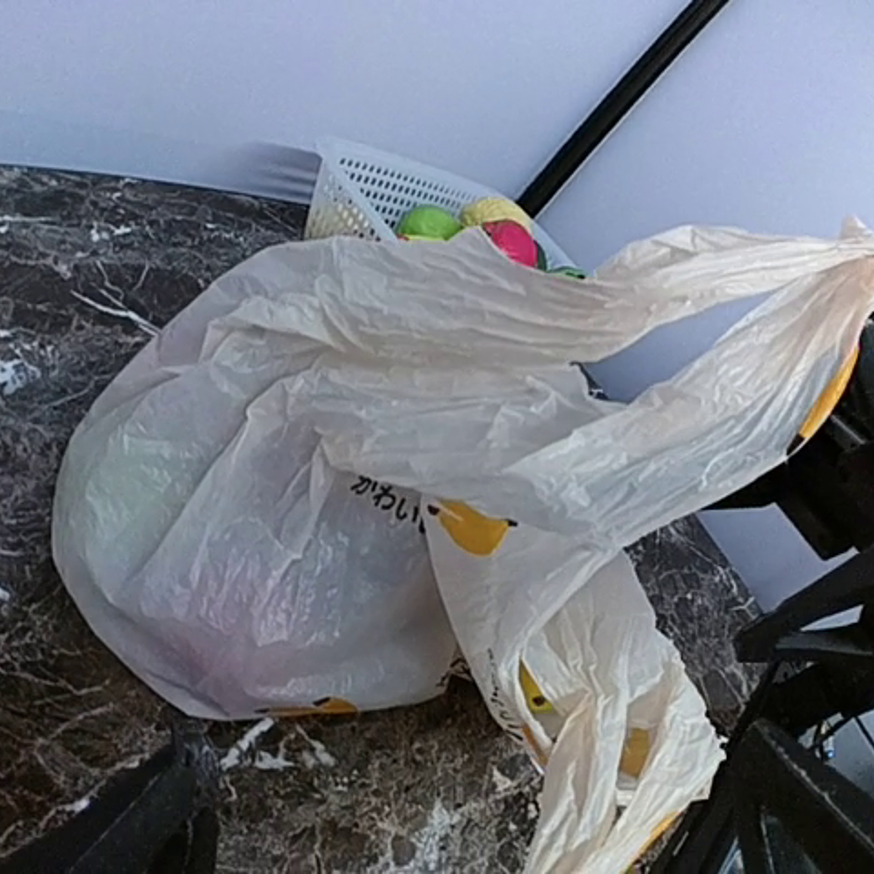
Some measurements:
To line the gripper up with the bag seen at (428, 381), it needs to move 0.014m left.
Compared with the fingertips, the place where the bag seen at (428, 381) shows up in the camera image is higher.
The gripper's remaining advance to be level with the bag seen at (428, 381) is 0.118m.
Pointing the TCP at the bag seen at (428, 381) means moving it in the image up.
